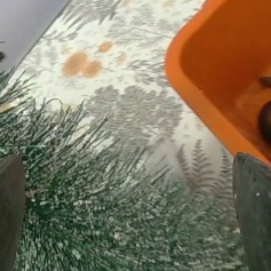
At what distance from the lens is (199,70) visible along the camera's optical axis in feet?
1.397

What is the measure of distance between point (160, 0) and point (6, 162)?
0.535 m

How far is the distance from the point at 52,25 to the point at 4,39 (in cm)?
10.6

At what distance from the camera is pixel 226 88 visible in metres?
0.454

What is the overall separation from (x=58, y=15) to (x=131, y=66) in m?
0.231

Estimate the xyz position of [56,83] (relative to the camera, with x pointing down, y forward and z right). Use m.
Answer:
(-0.077, 0.660, -0.117)

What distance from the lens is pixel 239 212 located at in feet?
0.489

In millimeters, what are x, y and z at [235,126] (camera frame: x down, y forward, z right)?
(-7, 349, 77)

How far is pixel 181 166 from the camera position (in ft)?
1.585

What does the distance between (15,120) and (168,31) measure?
0.421 meters

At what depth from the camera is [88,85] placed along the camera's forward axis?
2.037ft

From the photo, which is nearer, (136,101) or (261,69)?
(261,69)

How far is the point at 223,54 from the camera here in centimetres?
43.7

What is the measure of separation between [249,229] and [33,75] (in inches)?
24.07

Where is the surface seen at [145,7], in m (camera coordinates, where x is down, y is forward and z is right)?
(-0.184, 0.634, 0.015)

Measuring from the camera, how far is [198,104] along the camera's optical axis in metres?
0.372

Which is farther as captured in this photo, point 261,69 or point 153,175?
point 153,175

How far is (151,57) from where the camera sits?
0.582 m

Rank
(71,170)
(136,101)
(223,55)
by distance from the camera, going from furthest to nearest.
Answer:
(136,101) → (223,55) → (71,170)

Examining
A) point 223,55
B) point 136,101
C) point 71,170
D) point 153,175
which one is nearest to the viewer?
point 71,170

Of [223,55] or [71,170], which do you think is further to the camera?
[223,55]

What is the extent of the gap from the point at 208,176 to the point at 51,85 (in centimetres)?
31.1

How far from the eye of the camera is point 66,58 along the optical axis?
67.7 centimetres
